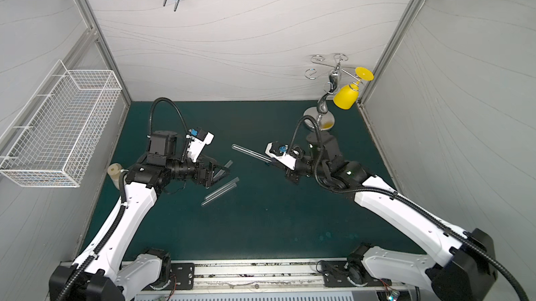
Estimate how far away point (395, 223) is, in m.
0.492
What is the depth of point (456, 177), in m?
0.750
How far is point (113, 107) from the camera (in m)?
0.769
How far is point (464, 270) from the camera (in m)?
0.387
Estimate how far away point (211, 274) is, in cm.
76.1
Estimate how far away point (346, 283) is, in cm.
73.6
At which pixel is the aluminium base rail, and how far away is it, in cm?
(211, 277), 75.9 cm
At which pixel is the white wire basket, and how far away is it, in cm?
(62, 125), 72.7 cm
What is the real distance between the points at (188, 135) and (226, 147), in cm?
16.0
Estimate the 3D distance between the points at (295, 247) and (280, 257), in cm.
6.2
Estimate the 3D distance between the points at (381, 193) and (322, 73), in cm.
55.0
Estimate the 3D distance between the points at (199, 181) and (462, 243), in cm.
53.7
